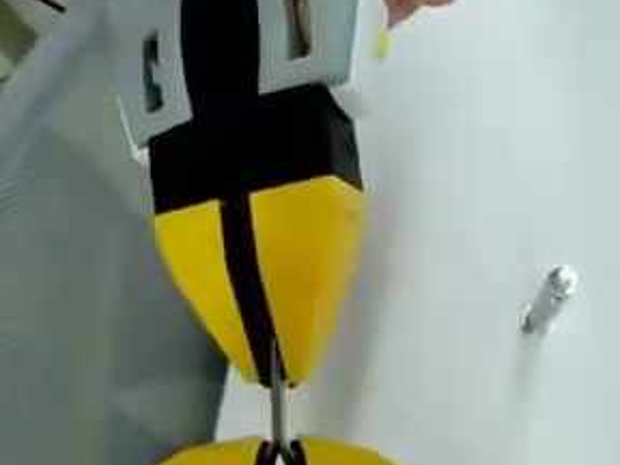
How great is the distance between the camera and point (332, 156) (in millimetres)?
100

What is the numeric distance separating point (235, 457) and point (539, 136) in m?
0.261

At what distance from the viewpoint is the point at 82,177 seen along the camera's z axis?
9.07 inches

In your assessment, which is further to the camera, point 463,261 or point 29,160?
point 463,261

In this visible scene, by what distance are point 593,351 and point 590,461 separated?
0.187 feet

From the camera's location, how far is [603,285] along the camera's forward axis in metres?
0.211

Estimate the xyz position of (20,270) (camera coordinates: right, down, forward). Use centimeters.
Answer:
(-14.7, 1.9, 19.9)

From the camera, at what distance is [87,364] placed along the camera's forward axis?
0.225 meters

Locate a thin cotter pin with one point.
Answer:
(278, 412)

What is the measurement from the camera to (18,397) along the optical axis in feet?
0.614

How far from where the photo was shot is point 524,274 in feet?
0.751

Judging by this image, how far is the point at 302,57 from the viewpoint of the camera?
100mm

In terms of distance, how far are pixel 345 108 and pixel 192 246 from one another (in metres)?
0.051

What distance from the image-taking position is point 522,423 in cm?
19.5

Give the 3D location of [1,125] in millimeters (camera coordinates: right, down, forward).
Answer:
(-162, -58, 197)

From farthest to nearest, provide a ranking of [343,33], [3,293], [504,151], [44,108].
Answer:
[504,151]
[44,108]
[3,293]
[343,33]

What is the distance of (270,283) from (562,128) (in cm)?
24.6

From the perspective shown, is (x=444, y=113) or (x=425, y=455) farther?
(x=444, y=113)
